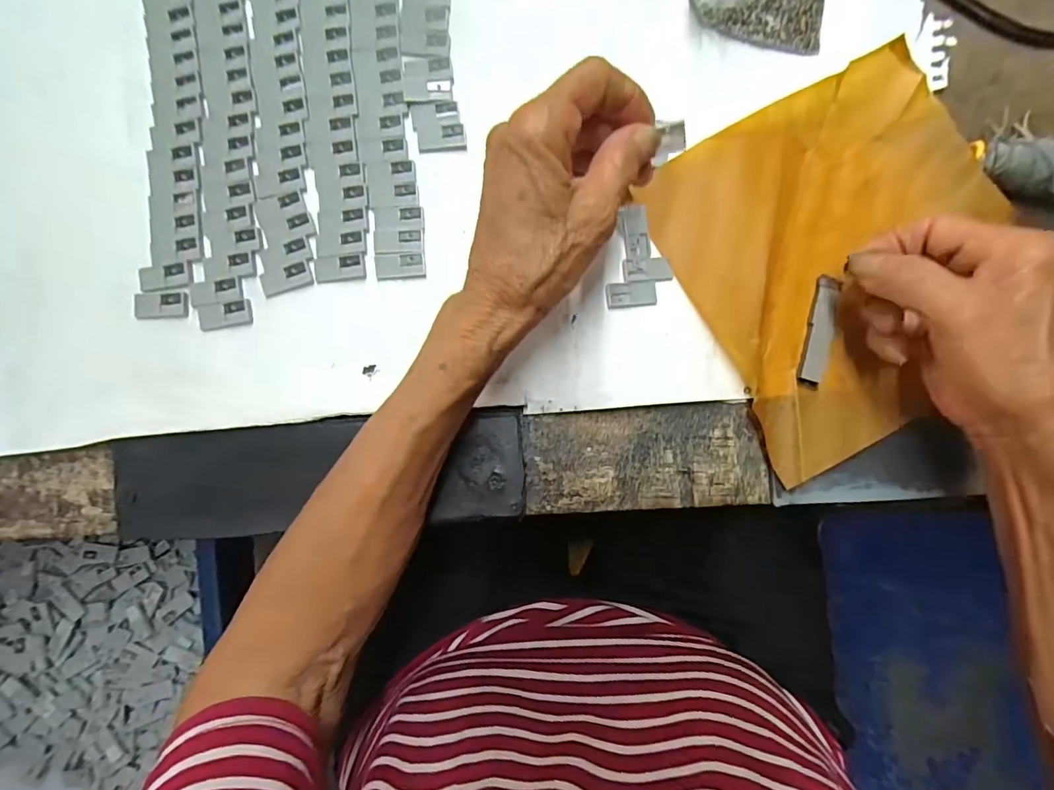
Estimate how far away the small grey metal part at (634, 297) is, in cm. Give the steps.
Edges: (605, 296), (656, 293)
Actual span ≈ 2.8 cm
Span in pixels = √((656 - 605)² + (296 - 293)²) = 51 px
Focal length ≈ 490 px
Depth = focal length × actual span / span in pixels = 490 × 2.8 / 51 = 26.9 cm
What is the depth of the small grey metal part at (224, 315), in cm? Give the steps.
Edges: (198, 319), (251, 310)
Actual span ≈ 3.0 cm
Span in pixels = √((251 - 198)² + (319 - 310)²) = 54 px
Depth = focal length × actual span / span in pixels = 490 × 3.0 / 54 = 27.2 cm
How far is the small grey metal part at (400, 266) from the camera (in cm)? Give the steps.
Edges: (375, 267), (425, 265)
Actual span ≈ 2.8 cm
Span in pixels = √((425 - 375)² + (267 - 265)²) = 50 px
Depth = focal length × actual span / span in pixels = 490 × 2.8 / 50 = 27.4 cm
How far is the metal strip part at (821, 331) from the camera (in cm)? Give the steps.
Edges: (832, 277), (808, 386)
Actual span ≈ 6.4 cm
Span in pixels = √((832 - 808)² + (386 - 277)²) = 112 px
Depth = focal length × actual span / span in pixels = 490 × 6.4 / 112 = 28.0 cm
